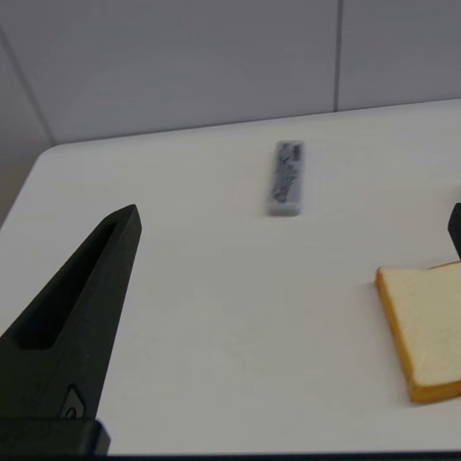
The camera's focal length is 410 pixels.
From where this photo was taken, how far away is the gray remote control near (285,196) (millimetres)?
The z-distance from the camera to the gray remote control near (285,196) is 441 mm.
